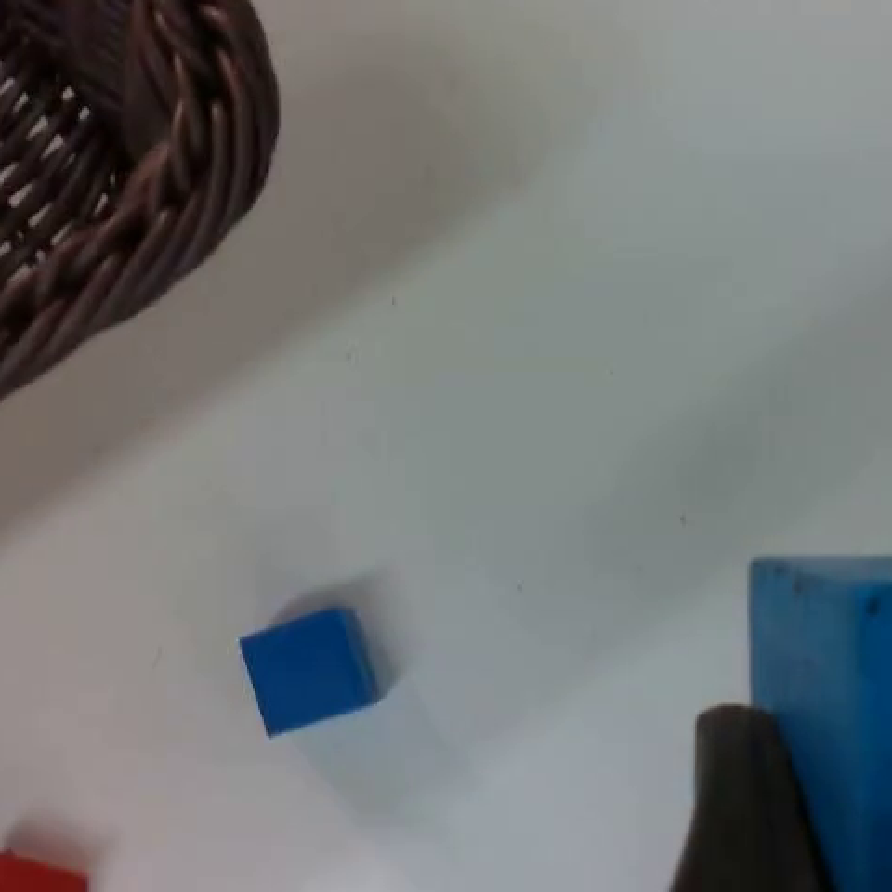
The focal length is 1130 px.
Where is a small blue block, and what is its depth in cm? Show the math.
Location: (309, 671)
Edges: (252, 686), (368, 650)
Apparent span = √((368 − 252)² + (686 − 650)²) = 121 px
Actual span ≈ 3.2 cm
Distance = focal length × actual span ÷ apparent span = 1130 × 3.2 ÷ 121 = 29.9 cm
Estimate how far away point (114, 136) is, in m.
0.34
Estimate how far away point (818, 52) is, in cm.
36.7
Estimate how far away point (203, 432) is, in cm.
34.5
